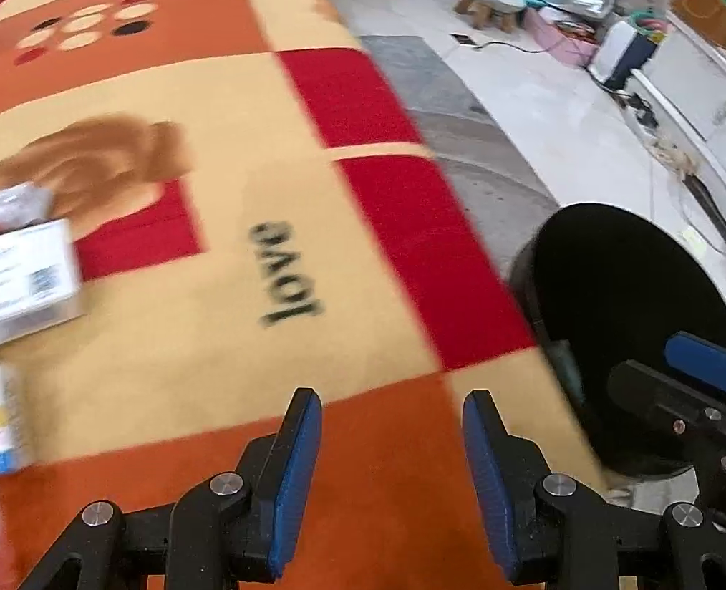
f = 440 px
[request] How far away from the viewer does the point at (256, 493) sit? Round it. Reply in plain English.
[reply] The scene depth at the point at (256, 493) is 0.08 metres.
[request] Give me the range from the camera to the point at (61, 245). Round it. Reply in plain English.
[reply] From the look of it, the point at (61, 245) is 0.17 metres from the camera.
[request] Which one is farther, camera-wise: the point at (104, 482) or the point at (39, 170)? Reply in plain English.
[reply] When the point at (104, 482) and the point at (39, 170) are compared by camera distance, the farther is the point at (39, 170).
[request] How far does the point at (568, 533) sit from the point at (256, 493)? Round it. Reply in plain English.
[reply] The straight-line distance between the point at (256, 493) and the point at (568, 533) is 0.06 metres.
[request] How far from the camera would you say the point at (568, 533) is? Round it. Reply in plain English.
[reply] From where the picture was taken, the point at (568, 533) is about 0.06 metres away.
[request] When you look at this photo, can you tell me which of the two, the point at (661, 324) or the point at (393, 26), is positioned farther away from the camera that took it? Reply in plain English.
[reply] Of the two, the point at (661, 324) and the point at (393, 26), the farther is the point at (393, 26).
